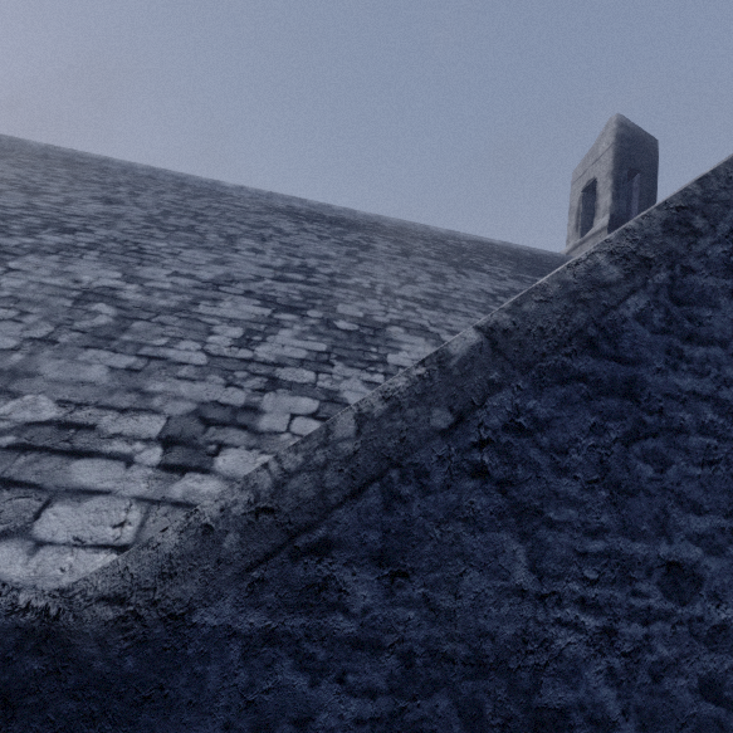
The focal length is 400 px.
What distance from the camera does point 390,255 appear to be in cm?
694

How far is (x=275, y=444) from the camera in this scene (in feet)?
9.56

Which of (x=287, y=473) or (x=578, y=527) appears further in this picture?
(x=578, y=527)

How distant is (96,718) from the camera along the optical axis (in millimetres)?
1377

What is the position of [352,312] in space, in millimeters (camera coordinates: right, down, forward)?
(-160, -649, 4888)

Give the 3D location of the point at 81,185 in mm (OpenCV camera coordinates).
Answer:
(-4953, -3141, 7240)

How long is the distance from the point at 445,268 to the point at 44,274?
544cm

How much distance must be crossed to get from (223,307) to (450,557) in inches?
143

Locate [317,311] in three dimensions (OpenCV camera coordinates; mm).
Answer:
(-566, -642, 4739)

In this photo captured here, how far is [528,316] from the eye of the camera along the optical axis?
1962 mm

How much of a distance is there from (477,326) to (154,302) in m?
3.56

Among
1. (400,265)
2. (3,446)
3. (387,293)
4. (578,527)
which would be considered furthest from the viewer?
(400,265)

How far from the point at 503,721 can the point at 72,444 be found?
2804 millimetres

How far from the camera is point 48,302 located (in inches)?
152

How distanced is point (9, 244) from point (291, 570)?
5.27 meters

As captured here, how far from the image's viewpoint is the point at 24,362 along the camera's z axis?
313 cm

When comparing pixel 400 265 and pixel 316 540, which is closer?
pixel 316 540

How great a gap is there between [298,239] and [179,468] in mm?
5016

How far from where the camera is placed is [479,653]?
1623 mm

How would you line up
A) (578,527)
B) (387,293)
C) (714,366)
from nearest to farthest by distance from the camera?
1. (578,527)
2. (714,366)
3. (387,293)

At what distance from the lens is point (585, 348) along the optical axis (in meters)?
1.93

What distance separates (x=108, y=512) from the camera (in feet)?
7.45

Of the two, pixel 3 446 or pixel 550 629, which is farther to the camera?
pixel 3 446
